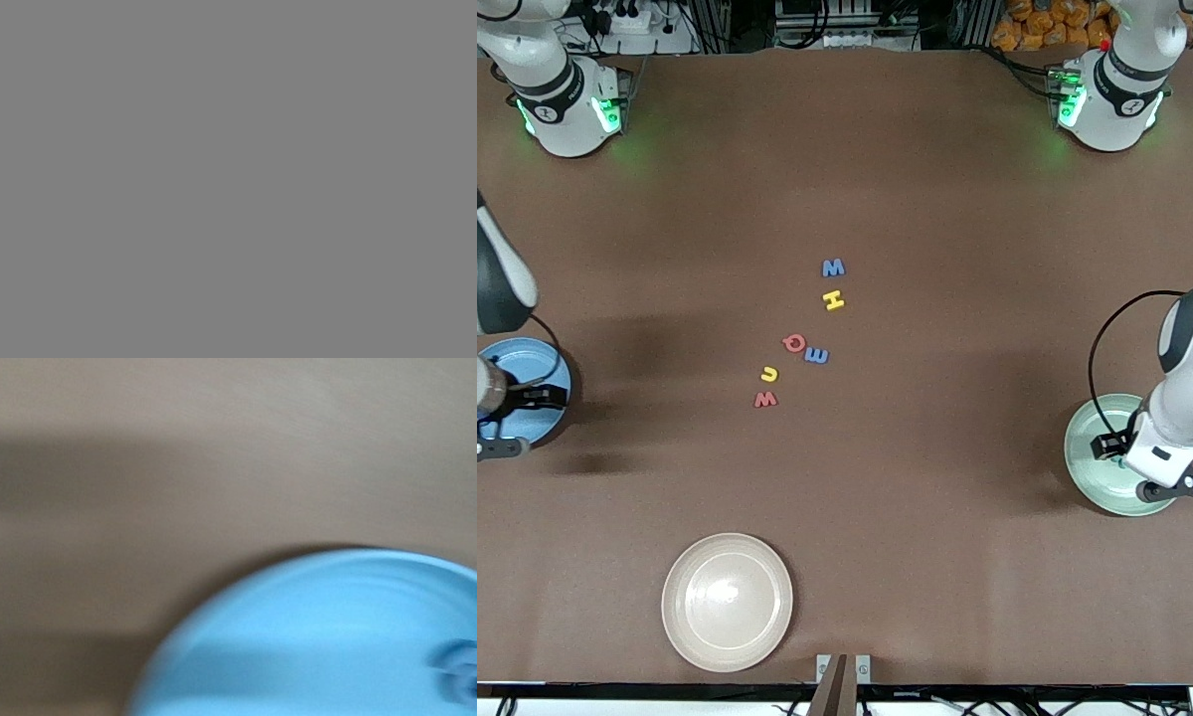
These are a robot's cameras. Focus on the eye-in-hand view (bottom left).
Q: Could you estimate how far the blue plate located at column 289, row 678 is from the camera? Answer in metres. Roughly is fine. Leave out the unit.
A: 0.23
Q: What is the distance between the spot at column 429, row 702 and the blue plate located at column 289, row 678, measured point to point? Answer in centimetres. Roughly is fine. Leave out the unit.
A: 7
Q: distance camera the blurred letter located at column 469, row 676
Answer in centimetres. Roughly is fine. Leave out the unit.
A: 24
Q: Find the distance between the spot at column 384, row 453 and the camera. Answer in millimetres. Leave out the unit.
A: 218
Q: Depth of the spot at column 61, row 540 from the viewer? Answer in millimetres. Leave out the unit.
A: 205
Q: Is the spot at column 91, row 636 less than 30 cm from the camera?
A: Yes.
